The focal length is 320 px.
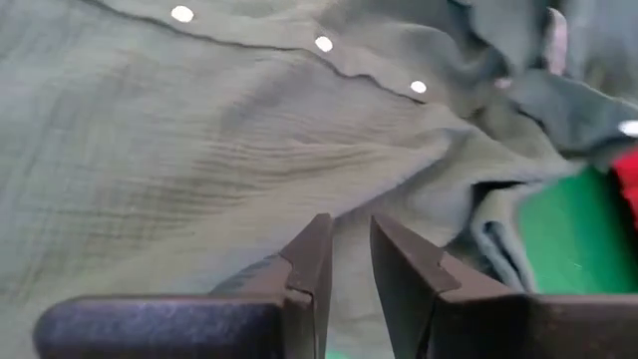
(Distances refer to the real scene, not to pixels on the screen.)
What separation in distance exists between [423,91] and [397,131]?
0.054 metres

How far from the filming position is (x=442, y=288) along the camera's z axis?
6.0 cm

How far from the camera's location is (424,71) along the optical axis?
281 millimetres

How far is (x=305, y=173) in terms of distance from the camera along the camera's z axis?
206 millimetres

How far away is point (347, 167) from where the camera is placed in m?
0.213

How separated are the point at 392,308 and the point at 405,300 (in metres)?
0.011

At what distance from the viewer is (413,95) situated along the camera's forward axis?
0.267m

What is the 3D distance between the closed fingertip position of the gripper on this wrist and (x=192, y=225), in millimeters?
100

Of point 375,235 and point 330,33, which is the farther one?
point 330,33

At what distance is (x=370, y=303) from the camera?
0.193 metres

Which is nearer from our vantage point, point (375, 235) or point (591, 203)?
point (375, 235)

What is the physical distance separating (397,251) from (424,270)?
0.039 feet

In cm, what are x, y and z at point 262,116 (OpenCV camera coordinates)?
(-3.5, -4.1, 21.2)

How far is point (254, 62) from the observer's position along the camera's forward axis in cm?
22.3

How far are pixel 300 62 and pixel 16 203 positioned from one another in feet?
0.610

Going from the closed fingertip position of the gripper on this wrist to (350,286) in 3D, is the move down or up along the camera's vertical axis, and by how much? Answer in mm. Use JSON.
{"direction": "down", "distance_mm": 45}

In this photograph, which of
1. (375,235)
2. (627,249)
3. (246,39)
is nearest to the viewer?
(375,235)

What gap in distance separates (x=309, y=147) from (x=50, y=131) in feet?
0.464

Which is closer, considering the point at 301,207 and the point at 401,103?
the point at 301,207

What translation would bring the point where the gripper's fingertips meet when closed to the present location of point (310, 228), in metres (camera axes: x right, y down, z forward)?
(-0.012, -0.005, -0.018)

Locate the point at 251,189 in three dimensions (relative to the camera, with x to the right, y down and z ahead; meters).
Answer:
(-0.038, 0.006, 0.192)

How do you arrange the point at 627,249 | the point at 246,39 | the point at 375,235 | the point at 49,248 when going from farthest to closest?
the point at 627,249, the point at 246,39, the point at 49,248, the point at 375,235

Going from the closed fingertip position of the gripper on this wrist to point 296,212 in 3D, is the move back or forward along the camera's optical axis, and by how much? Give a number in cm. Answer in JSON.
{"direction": "forward", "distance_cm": 7.6}

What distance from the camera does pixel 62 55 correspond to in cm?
17.7

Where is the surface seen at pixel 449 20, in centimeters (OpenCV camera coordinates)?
(12.5, -15.0, 30.3)

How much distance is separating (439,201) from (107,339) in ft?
0.704

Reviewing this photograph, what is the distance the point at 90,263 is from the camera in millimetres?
153
